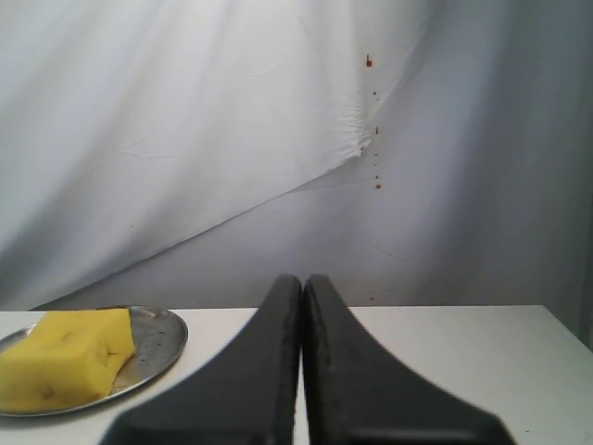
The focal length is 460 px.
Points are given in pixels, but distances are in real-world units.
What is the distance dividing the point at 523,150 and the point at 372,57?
0.336 m

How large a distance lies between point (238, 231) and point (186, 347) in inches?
13.37

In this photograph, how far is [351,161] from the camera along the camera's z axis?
88.4cm

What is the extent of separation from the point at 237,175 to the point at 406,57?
0.382 m

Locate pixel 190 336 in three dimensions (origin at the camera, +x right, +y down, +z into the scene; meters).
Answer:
(-0.148, 0.186, 0.645)

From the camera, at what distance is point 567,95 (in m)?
0.836

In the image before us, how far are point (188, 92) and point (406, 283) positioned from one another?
57.1 cm

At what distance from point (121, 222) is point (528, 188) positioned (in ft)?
2.611

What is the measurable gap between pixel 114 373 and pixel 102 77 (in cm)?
53.0

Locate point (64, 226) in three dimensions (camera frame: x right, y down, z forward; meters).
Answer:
(-0.456, 0.045, 0.909)

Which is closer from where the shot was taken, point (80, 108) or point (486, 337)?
point (486, 337)

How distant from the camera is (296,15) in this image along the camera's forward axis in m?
0.805

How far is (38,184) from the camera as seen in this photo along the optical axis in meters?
0.877

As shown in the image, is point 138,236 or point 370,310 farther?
point 138,236

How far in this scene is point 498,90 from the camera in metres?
0.840

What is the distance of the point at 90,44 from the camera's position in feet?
2.667

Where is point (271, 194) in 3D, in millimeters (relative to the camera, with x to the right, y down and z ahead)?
(-46, -20, 905)

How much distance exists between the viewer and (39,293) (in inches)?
37.08

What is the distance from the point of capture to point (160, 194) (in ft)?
2.936

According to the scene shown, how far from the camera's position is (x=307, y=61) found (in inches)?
32.71
